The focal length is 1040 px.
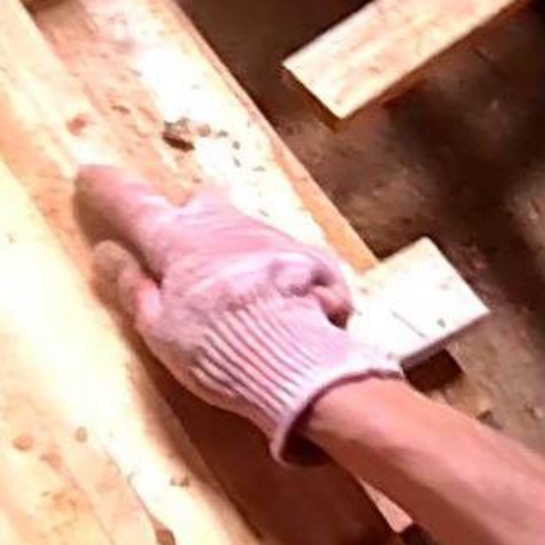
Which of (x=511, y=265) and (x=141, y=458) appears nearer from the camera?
(x=141, y=458)

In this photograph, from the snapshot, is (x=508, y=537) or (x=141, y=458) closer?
(x=508, y=537)

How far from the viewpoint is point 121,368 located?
47.3cm

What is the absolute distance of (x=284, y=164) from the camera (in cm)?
62.1

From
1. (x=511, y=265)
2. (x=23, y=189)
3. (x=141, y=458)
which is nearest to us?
(x=141, y=458)

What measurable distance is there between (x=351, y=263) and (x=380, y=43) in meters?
0.148

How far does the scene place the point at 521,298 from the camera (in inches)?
31.38

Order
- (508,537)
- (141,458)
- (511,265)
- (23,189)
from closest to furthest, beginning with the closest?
(508,537) → (141,458) → (23,189) → (511,265)

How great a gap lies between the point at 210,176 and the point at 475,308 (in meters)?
0.180

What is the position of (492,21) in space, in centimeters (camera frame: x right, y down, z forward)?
(14.3, -16.2, 66.8)

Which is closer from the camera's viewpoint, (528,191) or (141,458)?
(141,458)

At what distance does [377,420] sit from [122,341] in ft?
0.442

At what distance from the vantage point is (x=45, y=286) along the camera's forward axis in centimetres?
49.7

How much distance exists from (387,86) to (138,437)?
28.7 centimetres

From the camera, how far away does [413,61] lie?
2.098 ft

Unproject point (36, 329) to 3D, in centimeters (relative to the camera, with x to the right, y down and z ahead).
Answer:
(-11.0, 2.7, 48.7)

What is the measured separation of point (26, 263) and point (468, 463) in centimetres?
23.7

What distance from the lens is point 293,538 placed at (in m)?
0.447

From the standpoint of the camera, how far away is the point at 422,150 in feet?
2.785

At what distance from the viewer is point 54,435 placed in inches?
18.28

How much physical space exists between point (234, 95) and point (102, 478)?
0.918ft

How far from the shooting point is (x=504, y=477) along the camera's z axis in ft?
1.248

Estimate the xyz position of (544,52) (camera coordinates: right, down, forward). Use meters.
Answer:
(0.235, -0.190, 0.891)
